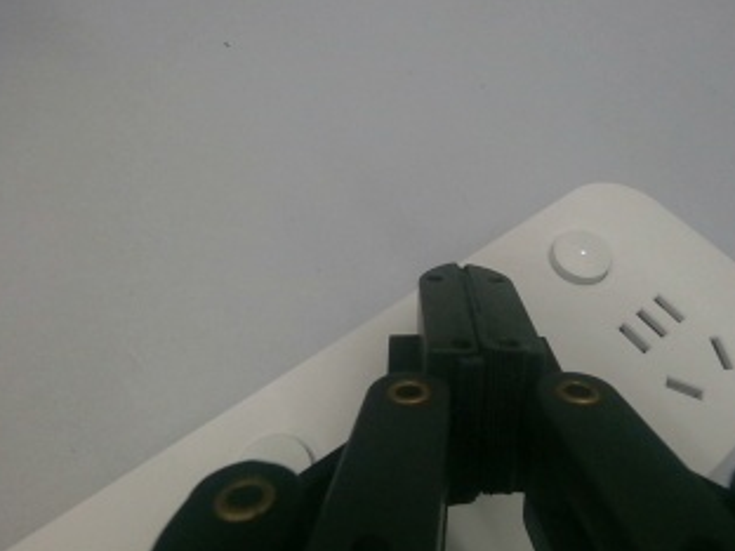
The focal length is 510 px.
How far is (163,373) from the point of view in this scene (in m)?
0.143

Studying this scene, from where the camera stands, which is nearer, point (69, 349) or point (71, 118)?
point (69, 349)

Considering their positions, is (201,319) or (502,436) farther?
(201,319)

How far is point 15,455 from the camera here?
0.132 metres

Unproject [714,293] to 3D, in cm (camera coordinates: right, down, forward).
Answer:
(8.2, 0.4, 11.5)

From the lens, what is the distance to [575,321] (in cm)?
11.2

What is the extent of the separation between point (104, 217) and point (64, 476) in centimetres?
8.1

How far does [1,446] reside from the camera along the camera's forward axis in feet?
0.436

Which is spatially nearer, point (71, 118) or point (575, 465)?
point (575, 465)

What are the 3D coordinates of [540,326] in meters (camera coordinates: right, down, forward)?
(0.039, 0.011, 0.111)

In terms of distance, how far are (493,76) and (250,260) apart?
128 mm

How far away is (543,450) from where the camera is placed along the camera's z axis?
0.067 meters

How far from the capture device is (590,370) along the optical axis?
105mm

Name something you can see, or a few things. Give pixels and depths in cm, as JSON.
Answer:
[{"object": "strip", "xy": [658, 288], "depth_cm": 11.6}, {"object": "round button", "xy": [583, 255], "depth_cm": 12.0}]

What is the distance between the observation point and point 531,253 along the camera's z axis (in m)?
0.122

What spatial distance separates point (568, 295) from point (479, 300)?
39mm

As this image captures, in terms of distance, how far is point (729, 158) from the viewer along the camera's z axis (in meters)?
0.184

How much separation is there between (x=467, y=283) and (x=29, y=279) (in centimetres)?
13.6
